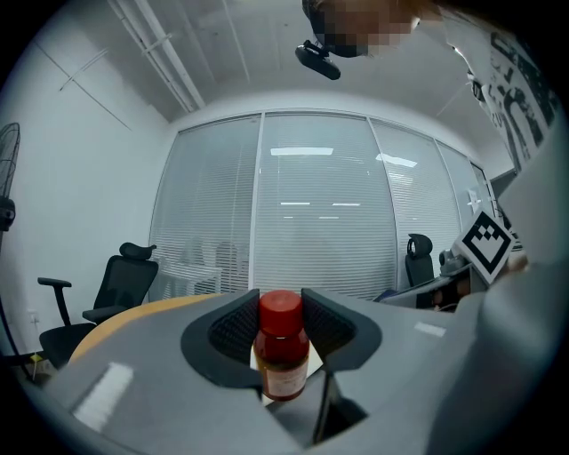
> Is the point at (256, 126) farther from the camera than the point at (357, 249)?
Yes
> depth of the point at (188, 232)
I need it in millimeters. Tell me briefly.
The point at (188, 232) is at a depth of 983 mm.
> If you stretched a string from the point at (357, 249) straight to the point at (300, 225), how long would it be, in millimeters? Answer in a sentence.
The actual distance between the point at (357, 249) and the point at (300, 225) is close to 454 mm.
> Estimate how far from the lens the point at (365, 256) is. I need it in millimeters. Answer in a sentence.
The point at (365, 256) appears at a camera distance of 873 mm.
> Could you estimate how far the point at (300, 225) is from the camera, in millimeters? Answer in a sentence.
The camera sees the point at (300, 225) at a depth of 939 mm.
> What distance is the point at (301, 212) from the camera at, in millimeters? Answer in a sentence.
The range from the camera to the point at (301, 212) is 953 mm.
